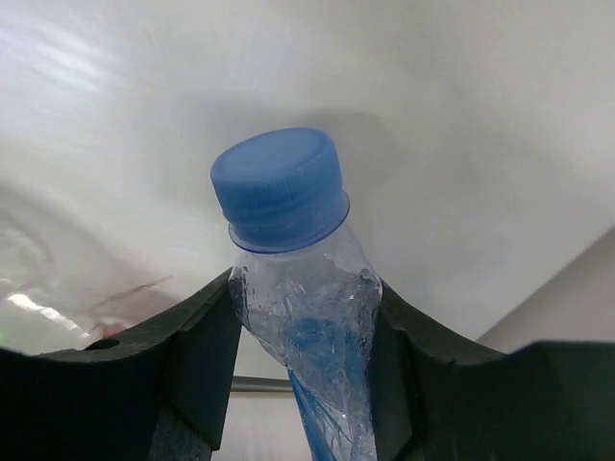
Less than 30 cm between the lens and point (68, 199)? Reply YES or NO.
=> YES.
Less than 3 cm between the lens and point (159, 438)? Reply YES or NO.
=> NO.
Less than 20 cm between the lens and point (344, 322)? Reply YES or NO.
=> YES.
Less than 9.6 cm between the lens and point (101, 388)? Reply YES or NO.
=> YES.
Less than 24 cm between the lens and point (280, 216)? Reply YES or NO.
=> YES.
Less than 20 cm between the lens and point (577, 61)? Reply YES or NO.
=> YES.
